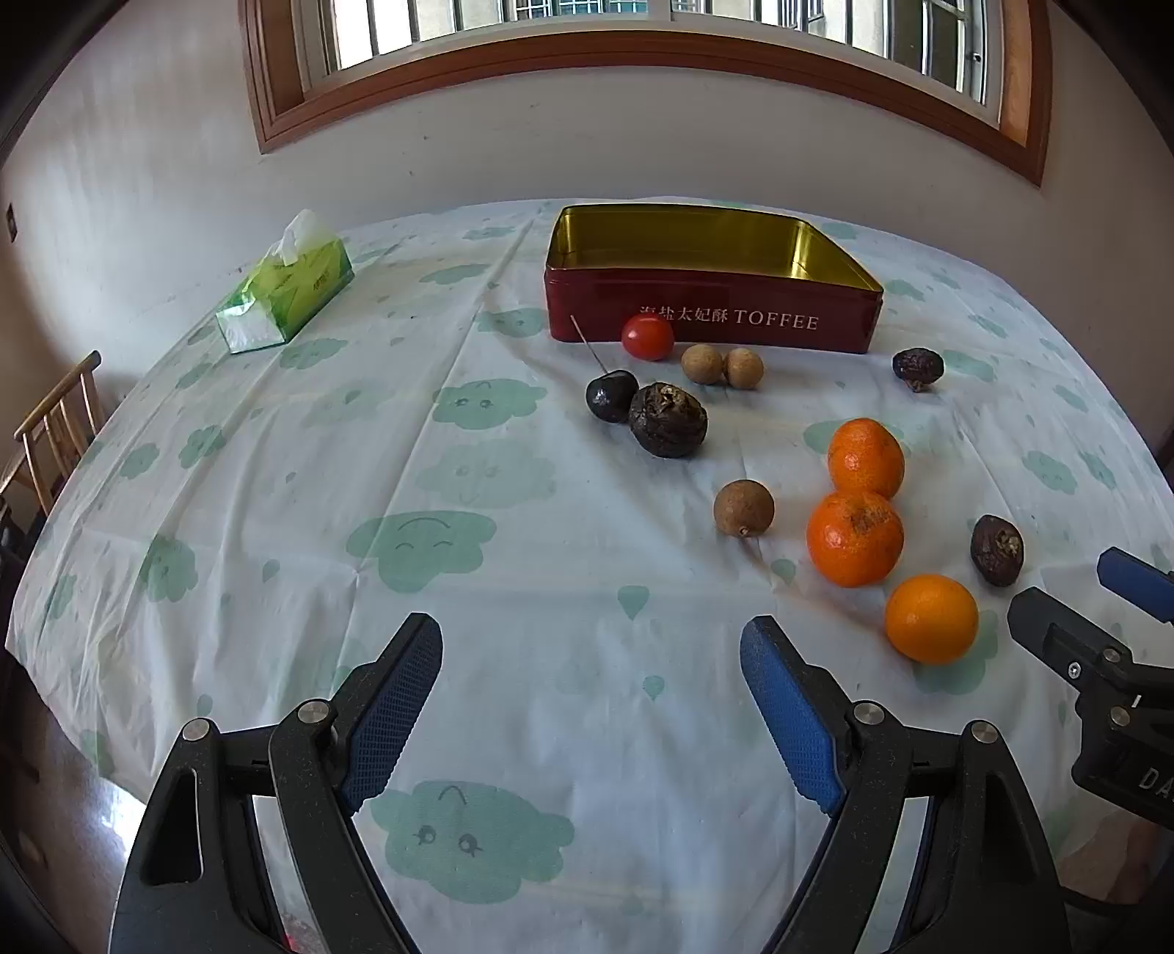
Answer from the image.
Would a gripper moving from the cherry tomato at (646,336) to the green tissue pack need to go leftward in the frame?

yes

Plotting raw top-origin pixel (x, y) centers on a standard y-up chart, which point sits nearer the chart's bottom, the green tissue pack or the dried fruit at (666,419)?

the green tissue pack

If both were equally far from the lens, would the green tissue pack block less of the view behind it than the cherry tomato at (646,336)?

no

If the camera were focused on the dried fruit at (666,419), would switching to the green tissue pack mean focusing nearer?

no

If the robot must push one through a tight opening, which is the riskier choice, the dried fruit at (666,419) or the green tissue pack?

the green tissue pack

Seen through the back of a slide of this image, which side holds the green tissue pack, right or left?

right

